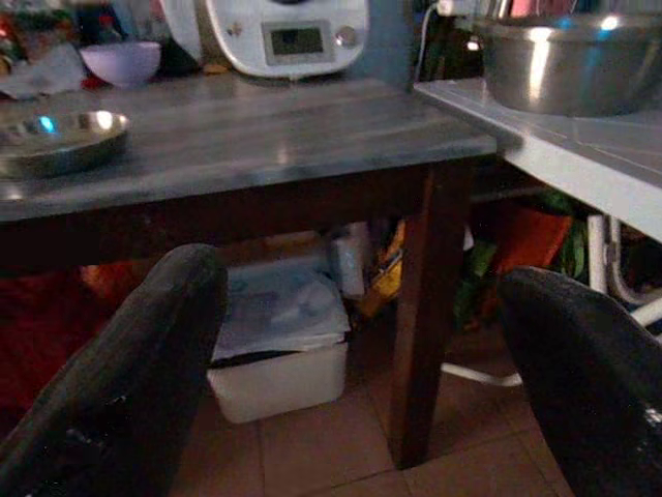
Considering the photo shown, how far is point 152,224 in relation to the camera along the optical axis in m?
0.433

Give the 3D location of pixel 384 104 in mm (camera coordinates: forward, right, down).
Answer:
(608, 72, -210)

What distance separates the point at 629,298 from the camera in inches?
27.70

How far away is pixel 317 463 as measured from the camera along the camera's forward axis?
0.892 metres

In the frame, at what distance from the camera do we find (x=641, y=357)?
0.063m

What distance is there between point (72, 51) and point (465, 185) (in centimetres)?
77.3

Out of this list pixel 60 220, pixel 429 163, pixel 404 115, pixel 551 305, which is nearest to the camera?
pixel 551 305

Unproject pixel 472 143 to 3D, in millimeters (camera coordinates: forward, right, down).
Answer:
(463, 152, -116)

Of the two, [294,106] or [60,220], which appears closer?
[60,220]

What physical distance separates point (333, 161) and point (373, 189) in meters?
0.073

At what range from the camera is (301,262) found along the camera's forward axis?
1006mm

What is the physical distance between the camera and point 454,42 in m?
0.844

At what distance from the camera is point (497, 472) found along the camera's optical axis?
2.845ft

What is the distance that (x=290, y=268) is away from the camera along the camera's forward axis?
1000 mm

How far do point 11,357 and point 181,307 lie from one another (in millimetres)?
715

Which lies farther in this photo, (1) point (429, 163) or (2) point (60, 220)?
(1) point (429, 163)

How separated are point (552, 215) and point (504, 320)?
975 mm

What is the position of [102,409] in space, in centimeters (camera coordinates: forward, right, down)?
(5.6, -3.1, 2.2)

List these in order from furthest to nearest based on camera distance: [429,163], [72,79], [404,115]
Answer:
[72,79], [404,115], [429,163]

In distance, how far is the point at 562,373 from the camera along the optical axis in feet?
0.250

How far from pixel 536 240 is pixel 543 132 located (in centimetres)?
55.4

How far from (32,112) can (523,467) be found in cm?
111.5

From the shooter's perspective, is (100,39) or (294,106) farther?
(100,39)
